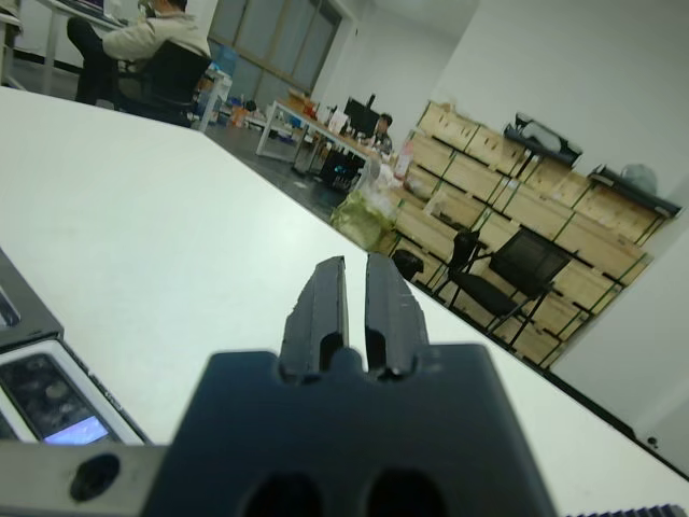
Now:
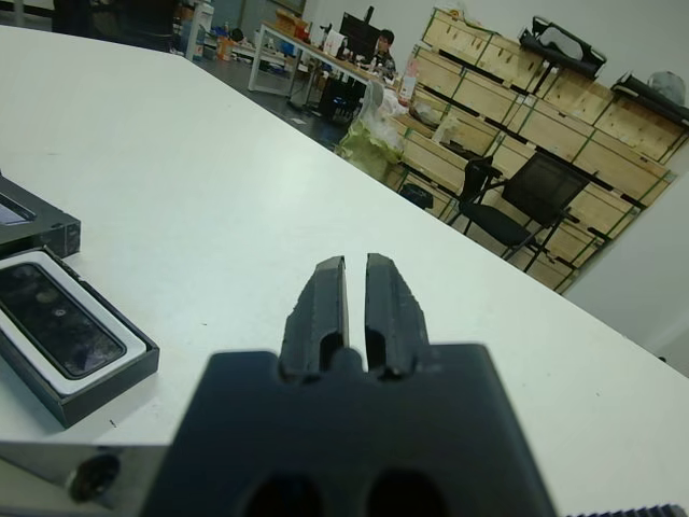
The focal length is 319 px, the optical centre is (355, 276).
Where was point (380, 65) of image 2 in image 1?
[379, 142]
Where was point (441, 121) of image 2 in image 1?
[432, 195]
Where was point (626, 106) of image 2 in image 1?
[602, 192]
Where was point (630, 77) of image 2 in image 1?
[604, 168]
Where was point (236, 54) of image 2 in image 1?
[248, 122]
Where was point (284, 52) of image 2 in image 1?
[293, 124]
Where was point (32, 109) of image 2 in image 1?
[57, 182]
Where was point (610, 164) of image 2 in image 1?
[590, 244]
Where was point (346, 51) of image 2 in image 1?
[348, 128]
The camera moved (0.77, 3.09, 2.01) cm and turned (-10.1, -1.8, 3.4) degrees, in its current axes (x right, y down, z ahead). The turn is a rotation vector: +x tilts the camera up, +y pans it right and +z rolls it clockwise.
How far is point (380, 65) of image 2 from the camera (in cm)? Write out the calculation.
Match in image 1: (379, 142)
Lens distortion: small
With the camera's turn undone = (379, 142) rotated by (10.1, 1.8, -3.4) degrees = (381, 68)
Disparity in y = 68 - 65 = 3 px, too small to triangulate
Depth by eye ~ 346.5 cm
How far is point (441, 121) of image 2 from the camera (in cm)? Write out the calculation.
Match in image 1: (432, 195)
Lens distortion: small
With the camera's turn undone = (432, 195) rotated by (10.1, 1.8, -3.4) degrees = (441, 125)
Disparity in y = 125 - 121 = 4 px, too small to triangulate
Depth by eye ~ 271.0 cm
